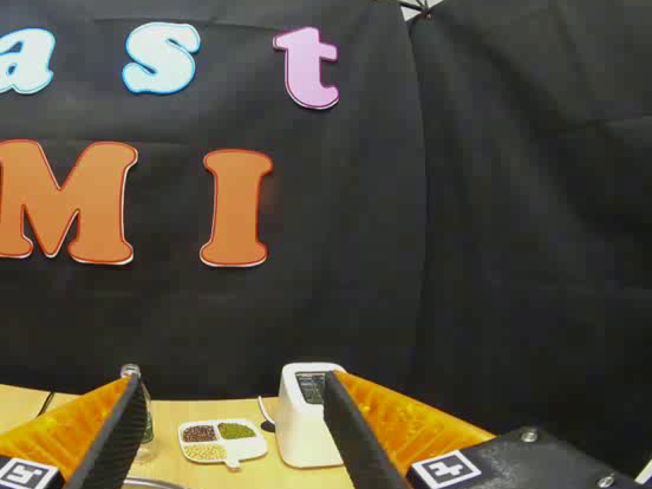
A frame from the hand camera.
ok so pixel (x=451, y=139) and pixel (x=207, y=190), which one is further away from the camera in this shot
Tell me briefly.
=> The farther one is pixel (x=451, y=139).
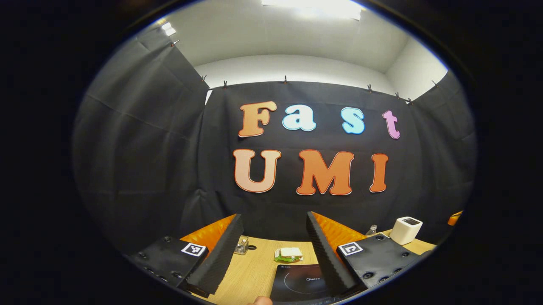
ok so pixel (x=160, y=144) and pixel (x=261, y=233), which one is further away from the camera in this shot
Tell me briefly.
=> The farther one is pixel (x=261, y=233).
